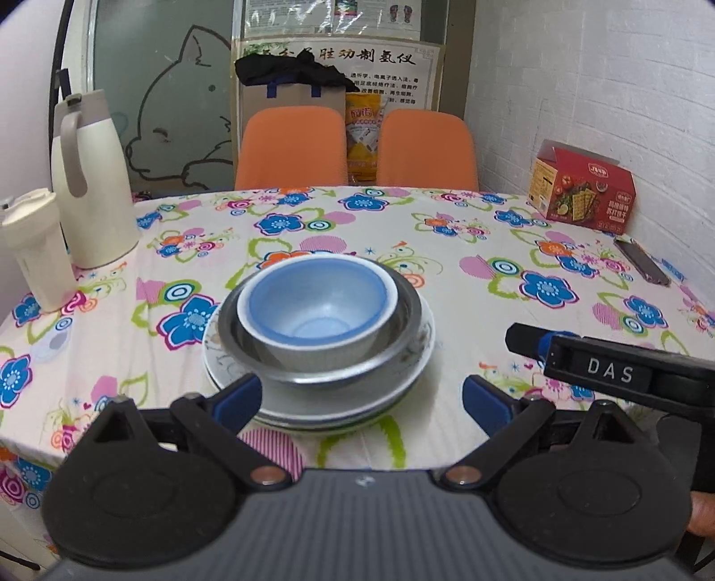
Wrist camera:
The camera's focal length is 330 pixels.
Operator: The bench at pixel (447, 277) is it farther from camera than the metal bowl at pixel (393, 353)? True or false?
Robot: True
Operator: What's the z-distance of the red cracker box at pixel (581, 188) from the camera in m? Leave out the unit.
Robot: 0.569
Operator: What's the camera depth reading for the blue bowl at pixel (315, 309) in m? Leave out the unit.
Robot: 0.285
Operator: the surface at (540, 75) further from lens than the dark phone at pixel (641, 262)
True or false?
Robot: True
Operator: Give the 3D distance separating the bench at pixel (447, 277) and the surface at (397, 143). Give it in m. Leave out the unit.
Robot: 0.815
